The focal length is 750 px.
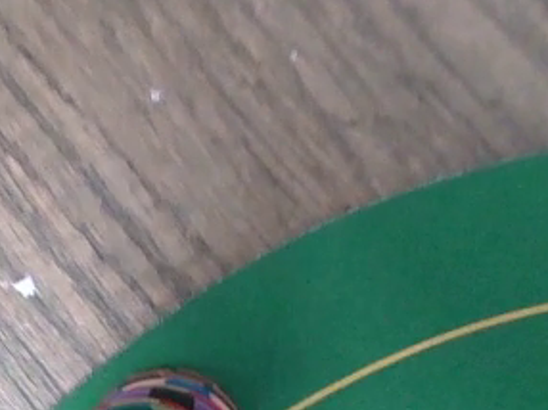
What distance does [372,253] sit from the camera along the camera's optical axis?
0.610 feet

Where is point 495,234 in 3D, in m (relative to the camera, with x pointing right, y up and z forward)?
(0.053, -0.008, 0.189)

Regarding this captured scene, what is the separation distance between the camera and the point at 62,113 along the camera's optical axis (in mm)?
182

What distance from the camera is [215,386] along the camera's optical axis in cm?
17.4

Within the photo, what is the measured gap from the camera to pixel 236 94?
0.187 meters

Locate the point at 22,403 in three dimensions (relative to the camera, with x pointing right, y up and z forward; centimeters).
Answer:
(-6.2, -4.9, 17.6)

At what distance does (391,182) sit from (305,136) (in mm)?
24

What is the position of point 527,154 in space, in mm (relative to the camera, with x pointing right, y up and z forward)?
(61, 12, 193)

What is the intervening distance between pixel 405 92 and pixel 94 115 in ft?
0.251

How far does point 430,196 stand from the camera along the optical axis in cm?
18.8

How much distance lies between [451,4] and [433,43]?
0.034 feet

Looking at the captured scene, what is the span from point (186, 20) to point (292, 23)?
26mm

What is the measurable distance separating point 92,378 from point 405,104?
0.333 feet

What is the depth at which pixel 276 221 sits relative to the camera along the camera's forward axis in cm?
18.6

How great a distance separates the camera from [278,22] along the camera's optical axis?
0.190 meters

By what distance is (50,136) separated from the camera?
18.2 centimetres

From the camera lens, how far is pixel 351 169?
7.44 inches
